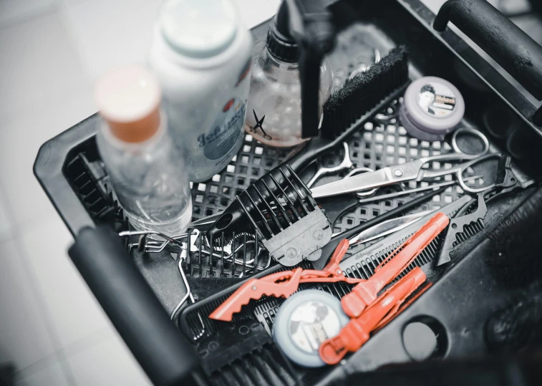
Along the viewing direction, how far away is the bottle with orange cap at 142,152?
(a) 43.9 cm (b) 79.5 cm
a
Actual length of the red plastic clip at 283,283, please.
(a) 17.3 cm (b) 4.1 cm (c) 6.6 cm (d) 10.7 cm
d
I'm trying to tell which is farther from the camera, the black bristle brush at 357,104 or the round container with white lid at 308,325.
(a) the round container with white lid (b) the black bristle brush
b
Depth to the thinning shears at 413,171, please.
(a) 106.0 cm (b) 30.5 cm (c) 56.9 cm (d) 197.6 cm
c
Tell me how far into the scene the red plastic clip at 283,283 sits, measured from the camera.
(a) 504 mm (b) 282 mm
a
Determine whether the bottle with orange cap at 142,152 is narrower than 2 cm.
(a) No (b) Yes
a
